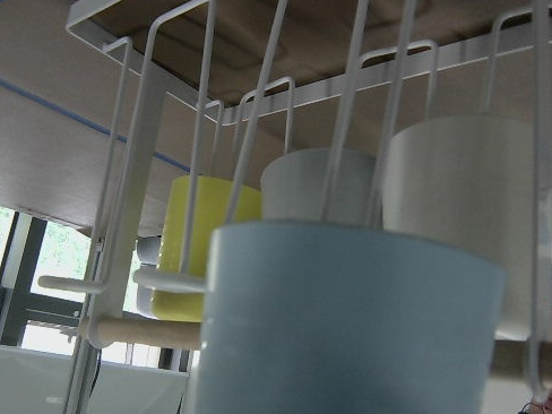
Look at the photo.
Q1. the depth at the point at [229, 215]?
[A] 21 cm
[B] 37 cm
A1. A

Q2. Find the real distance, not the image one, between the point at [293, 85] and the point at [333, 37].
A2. 4 cm

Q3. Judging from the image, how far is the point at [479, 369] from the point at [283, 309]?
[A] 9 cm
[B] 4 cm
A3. B

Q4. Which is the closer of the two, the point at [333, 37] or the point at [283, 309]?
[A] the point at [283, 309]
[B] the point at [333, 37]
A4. A

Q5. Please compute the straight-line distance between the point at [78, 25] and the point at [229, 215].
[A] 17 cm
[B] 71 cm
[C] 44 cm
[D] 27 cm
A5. A

